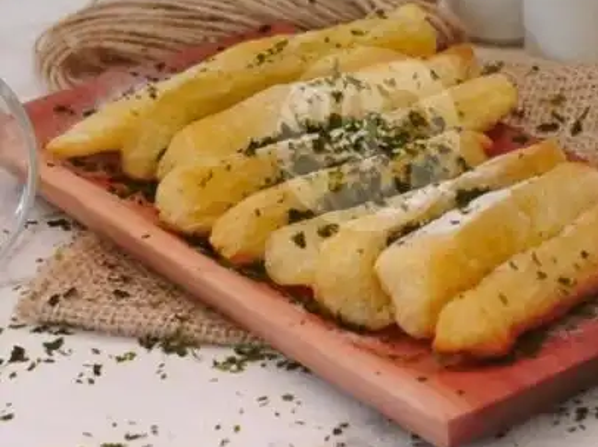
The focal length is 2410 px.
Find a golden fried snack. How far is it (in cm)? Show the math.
Position in the image: (236, 81)
Edges: (47, 149), (424, 13)
Size in the image = √((424 - 47)² + (149 - 13)²) = 401 px
True size ≈ 15.3 cm
Distance from the camera = focal length · true size / size in the image = 2410 · 15.3 / 401 = 92.0 cm
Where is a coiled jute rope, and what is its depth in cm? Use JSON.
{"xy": [221, 13], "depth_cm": 100.9}
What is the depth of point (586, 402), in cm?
79.0
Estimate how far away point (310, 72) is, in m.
0.93
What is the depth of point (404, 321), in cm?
78.7
